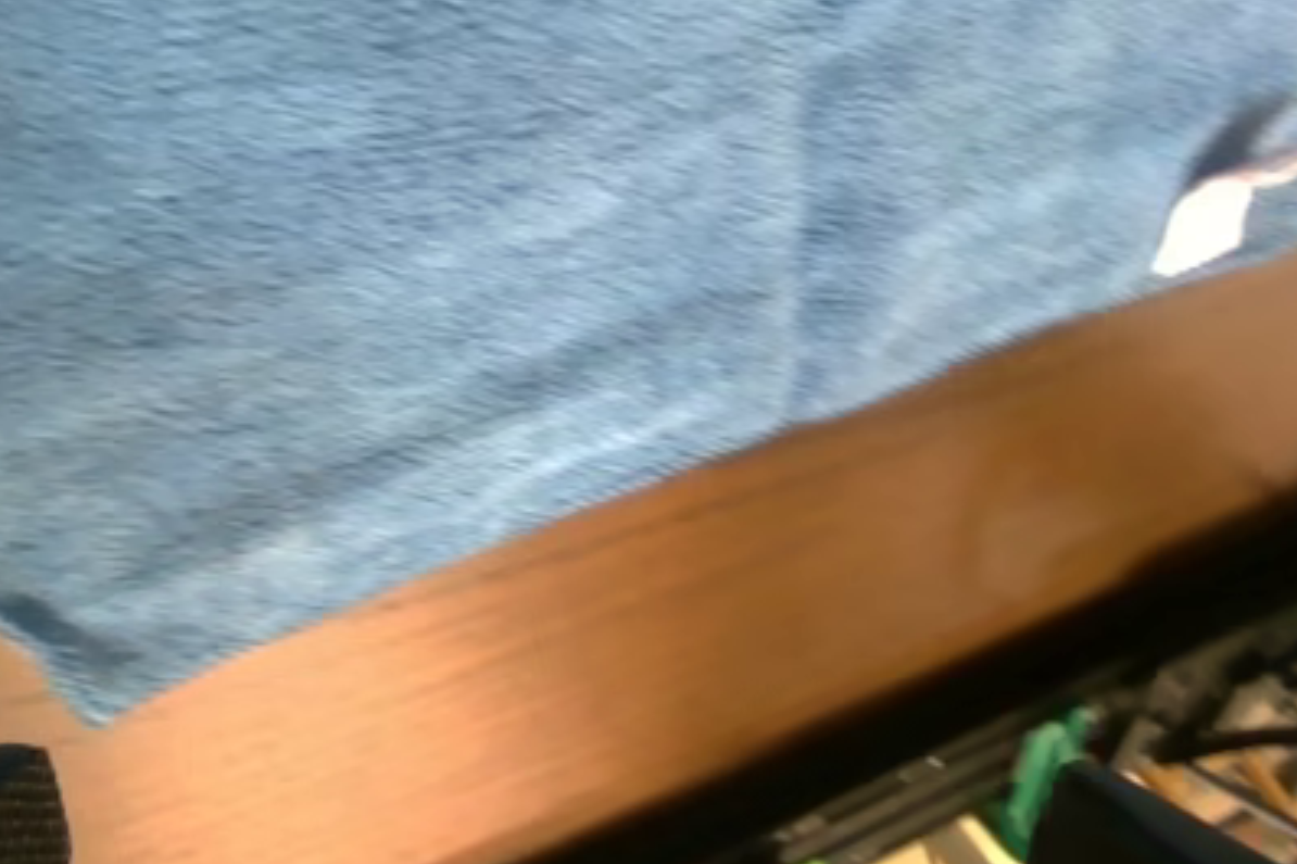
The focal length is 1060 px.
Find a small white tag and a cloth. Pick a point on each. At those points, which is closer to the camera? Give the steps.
Small white tag: at (1207, 220), depth: about 23.5 cm
Cloth: at (275, 203), depth: about 14.2 cm
Comparison: 14.2 < 23.5
Closer to the camera: cloth
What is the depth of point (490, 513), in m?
0.198
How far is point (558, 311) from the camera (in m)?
0.175
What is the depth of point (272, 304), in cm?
15.2
